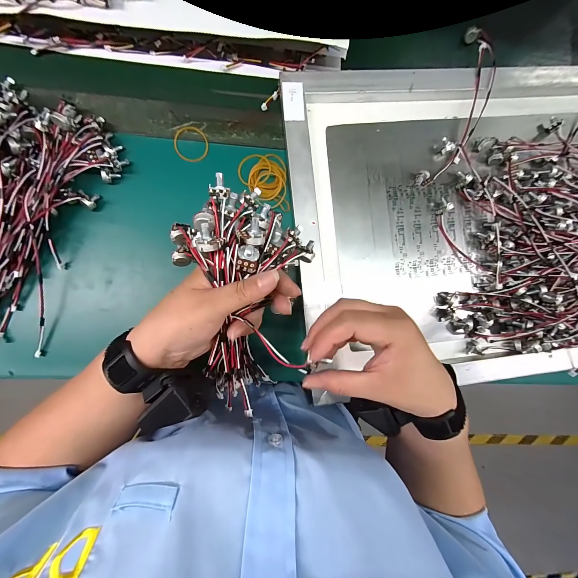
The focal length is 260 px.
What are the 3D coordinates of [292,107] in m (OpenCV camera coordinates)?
(0.004, -0.227, 0.326)

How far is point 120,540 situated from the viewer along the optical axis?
14.1cm

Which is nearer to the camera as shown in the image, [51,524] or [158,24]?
[51,524]

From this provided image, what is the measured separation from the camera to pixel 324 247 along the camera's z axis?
0.334 m

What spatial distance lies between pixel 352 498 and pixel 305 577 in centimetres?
5.0

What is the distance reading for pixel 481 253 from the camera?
0.369 m

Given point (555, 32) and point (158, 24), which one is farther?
point (555, 32)

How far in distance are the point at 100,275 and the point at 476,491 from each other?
48.6cm

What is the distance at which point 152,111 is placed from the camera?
32.9 centimetres

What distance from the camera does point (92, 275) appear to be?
0.318m

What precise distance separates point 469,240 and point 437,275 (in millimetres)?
70

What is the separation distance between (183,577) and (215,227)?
20.7 cm

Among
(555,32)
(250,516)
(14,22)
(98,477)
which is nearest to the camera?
(250,516)

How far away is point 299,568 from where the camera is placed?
150 millimetres

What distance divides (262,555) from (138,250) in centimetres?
31.4

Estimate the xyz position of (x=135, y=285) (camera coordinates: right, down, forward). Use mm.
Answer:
(-193, -4, 327)

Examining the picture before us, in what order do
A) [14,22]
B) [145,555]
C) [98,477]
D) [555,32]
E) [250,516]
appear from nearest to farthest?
[145,555], [250,516], [98,477], [14,22], [555,32]

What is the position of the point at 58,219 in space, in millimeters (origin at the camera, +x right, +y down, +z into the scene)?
(-276, -84, 311)

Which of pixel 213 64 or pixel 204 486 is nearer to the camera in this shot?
pixel 204 486

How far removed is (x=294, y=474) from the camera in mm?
185

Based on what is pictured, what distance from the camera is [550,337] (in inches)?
13.26

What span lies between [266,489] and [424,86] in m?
0.474

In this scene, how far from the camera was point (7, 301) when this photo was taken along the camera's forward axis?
0.305 meters
